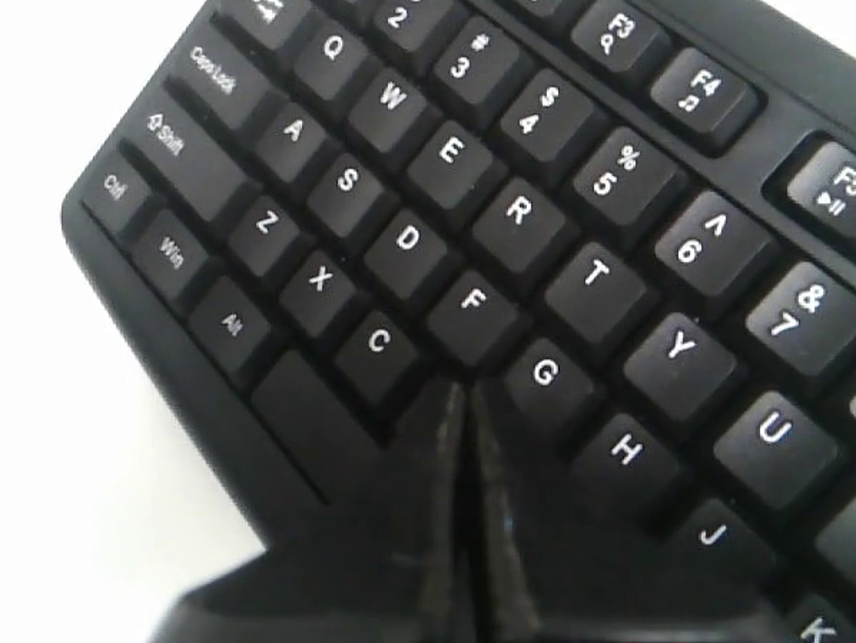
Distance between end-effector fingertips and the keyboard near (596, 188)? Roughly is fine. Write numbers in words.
two inches
